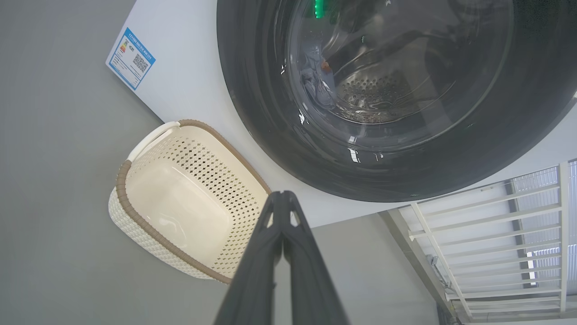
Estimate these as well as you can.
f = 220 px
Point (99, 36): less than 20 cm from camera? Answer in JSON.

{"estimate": false}

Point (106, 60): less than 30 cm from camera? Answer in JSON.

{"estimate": false}

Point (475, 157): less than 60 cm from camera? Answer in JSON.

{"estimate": true}

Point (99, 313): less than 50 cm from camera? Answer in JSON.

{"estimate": true}

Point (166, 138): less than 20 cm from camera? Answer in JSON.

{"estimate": false}

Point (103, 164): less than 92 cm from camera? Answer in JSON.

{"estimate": true}

